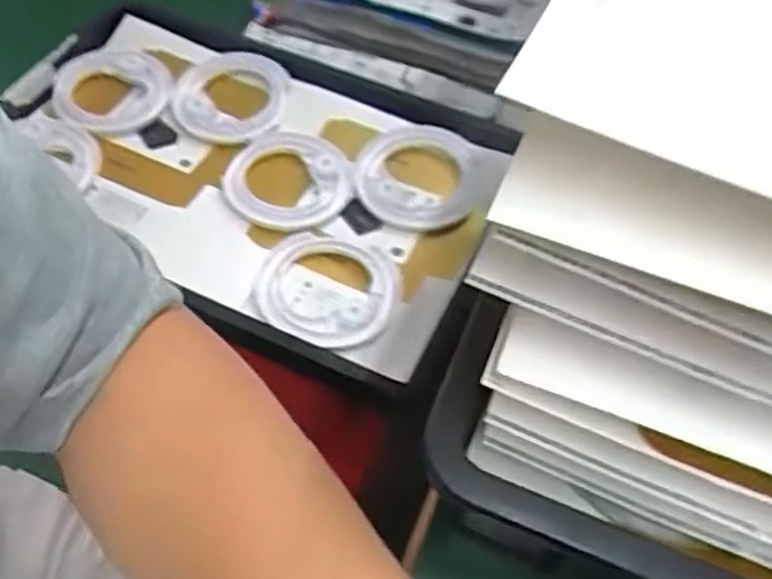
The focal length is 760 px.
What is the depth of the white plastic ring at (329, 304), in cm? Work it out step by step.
Endpoints: (260, 269), (390, 315)
Physical span: about 13.1 cm
Span in the image = sqrt((390 - 260)^2 + (315 - 269)^2) = 138 px
Depth = focal length * physical span / span in the image = 760 * 13.1 / 138 = 72.1 cm
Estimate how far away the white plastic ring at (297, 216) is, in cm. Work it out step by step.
Endpoints: (221, 181), (351, 181)
Physical span: about 13.6 cm
Span in the image = 351 - 221 = 130 px
Depth = focal length * physical span / span in the image = 760 * 13.6 / 130 = 79.5 cm
